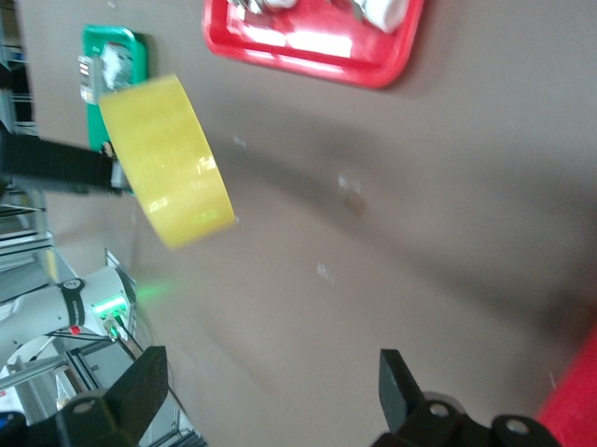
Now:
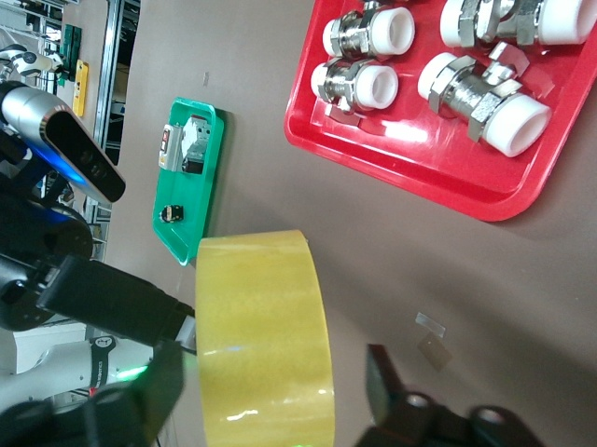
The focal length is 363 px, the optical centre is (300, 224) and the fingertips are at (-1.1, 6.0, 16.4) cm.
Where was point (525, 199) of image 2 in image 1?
[401, 65]
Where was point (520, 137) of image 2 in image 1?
[391, 13]
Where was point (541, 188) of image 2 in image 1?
[410, 53]
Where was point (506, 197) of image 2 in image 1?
[387, 65]
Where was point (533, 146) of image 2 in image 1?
[403, 20]
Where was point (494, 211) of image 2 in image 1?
[380, 79]
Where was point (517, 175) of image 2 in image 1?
[394, 46]
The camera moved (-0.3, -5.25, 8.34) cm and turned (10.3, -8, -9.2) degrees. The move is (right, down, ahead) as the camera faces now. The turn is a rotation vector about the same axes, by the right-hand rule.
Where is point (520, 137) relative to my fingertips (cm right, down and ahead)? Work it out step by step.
Same point in image 1: (391, 13)
Lens distortion: small
Corrected for the turn = (391, 13) rotated by (-10.3, 8, 9.2) degrees = (464, 105)
Parallax in x = 464 - 520 = -56 px
Pixels from centre = 464 - 300 = 164 px
Depth = (focal length × move right - pixels from centre × move ahead) / parallax = (363 × (-0.3) - 164 × 8.34) / (-56) = (-108.9 - 1367.76) / (-56) = -1476.66 / (-56) = 26.4 cm
Right of the camera ≈ 16.2 cm
Down from the camera ≈ -6.5 cm
From the fingertips = (right, down, depth) - fingertips = (16.2, -6.5, 26.4) - (-1.1, 6.0, 16.4) = (17.3, -12.5, 10.0) cm
Between the fingers? no
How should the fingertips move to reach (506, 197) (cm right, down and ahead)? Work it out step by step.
Same point in image 1: (387, 65)
Lens distortion: small
Corrected for the turn = (387, 65) rotated by (-10.3, 8, 9.2) degrees = (455, 152)
Parallax in x = 455 - 506 = -51 px
Pixels from centre = 455 - 300 = 155 px
Depth = (focal length × move right - pixels from centre × move ahead) / parallax = (363 × (-0.3) - 155 × 8.34) / (-51) = (-108.9 - 1292.7) / (-51) = -1401.6 / (-51) = 27.5 cm
Right of the camera ≈ 15.8 cm
Down from the camera ≈ -2.1 cm
From the fingertips = (right, down, depth) - fingertips = (15.8, -2.1, 27.5) - (-1.1, 6.0, 16.4) = (16.9, -8.1, 11.1) cm
Between the fingers? no
